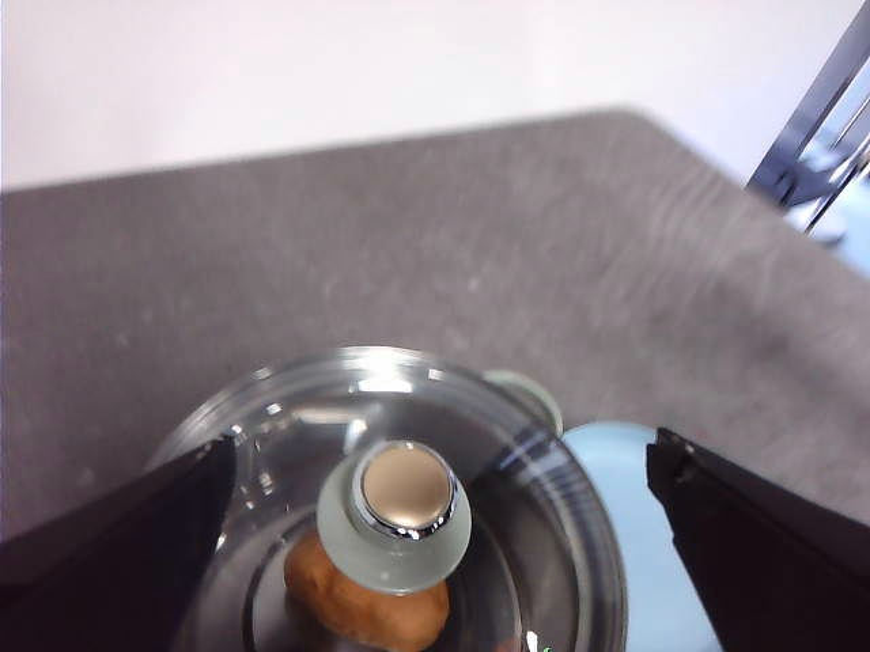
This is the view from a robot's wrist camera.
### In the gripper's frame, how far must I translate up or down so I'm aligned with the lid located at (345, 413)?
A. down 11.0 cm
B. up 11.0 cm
A

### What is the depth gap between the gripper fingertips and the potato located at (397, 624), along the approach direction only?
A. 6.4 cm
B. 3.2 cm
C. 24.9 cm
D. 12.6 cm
D

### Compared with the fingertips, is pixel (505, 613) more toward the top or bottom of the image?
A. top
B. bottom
B

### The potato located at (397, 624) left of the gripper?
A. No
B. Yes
B

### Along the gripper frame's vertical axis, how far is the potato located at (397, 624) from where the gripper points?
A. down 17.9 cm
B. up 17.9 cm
A

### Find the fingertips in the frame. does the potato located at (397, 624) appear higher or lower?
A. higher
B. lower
B

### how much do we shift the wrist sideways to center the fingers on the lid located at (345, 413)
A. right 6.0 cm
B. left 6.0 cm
B

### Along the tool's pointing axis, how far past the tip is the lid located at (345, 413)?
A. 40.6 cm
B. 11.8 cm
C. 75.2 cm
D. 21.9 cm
D

